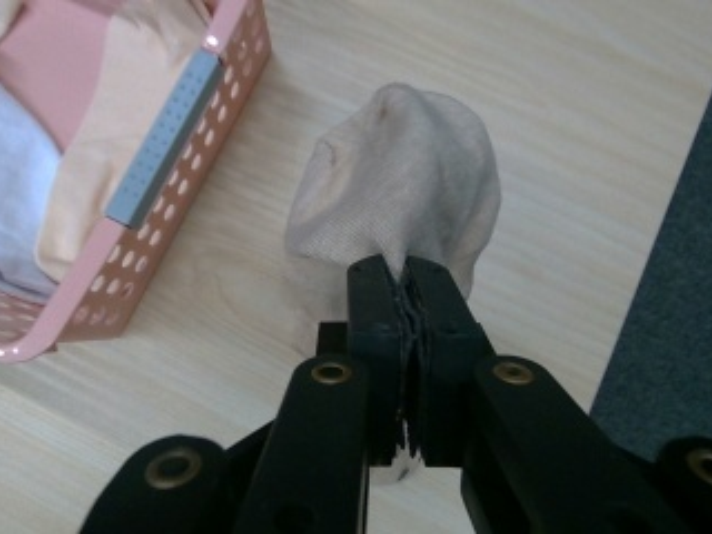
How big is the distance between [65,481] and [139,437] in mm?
43

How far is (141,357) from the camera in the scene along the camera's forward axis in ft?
0.850

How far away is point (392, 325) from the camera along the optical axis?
0.078 m

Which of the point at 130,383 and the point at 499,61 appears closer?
the point at 130,383

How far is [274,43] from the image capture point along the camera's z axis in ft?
0.947

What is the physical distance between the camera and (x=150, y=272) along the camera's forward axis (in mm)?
258

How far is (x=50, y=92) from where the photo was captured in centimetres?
28.0

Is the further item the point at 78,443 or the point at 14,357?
the point at 78,443

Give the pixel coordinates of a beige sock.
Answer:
(403, 185)

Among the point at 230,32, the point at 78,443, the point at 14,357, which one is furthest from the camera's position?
the point at 78,443

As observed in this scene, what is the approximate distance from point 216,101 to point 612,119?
224 millimetres

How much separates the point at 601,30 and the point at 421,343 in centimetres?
29.6

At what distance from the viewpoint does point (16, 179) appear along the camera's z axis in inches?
10.16

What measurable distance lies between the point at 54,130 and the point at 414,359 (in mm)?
282

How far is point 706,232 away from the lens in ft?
3.201

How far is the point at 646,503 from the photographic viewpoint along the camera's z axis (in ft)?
0.160

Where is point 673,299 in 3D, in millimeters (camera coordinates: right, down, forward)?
(626, 64, 955)

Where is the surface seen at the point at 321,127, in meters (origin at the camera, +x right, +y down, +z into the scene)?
(-0.020, -0.081, 0.280)
